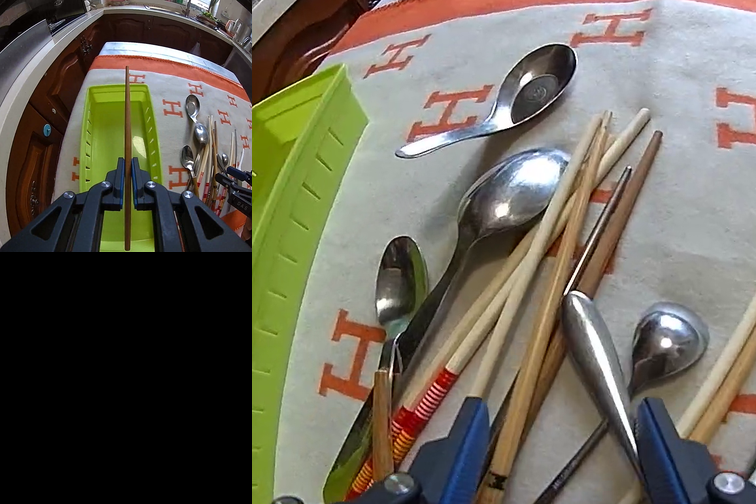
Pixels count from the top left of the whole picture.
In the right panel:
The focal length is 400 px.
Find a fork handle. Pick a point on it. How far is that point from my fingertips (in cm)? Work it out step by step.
Where the fingertips would meet: pixel (566, 413), depth ≈ 12.9 cm
Fork handle: pixel (599, 356), depth ≈ 14.0 cm
Ahead = object depth − fingertip depth = 14.0 − 12.9 = 1.1 cm
Right of the fingertips ≈ 1.2 cm
Down from the fingertips ≈ -1.8 cm
Straight-line distance = √(ahead² + right² + down²) = √(1.1² + 1.2² + (-1.8)²) = 2.4 cm
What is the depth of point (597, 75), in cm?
19.7
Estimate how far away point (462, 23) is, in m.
0.254
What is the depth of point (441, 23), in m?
0.263
